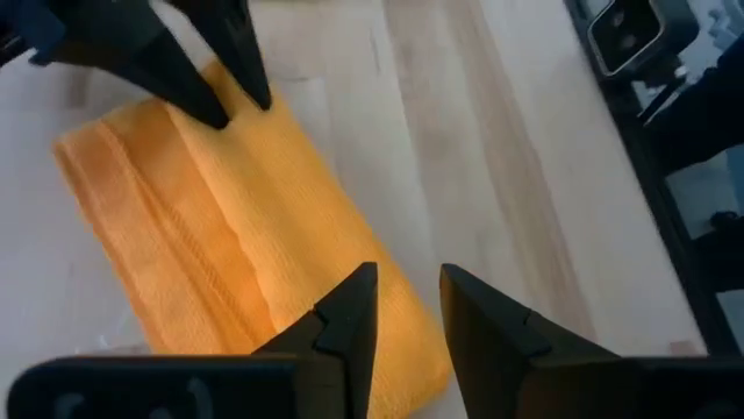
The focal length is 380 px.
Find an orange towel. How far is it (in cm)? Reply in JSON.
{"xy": [233, 256], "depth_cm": 18.3}
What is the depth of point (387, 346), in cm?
16.6
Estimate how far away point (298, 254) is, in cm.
18.2
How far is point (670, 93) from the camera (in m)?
0.23
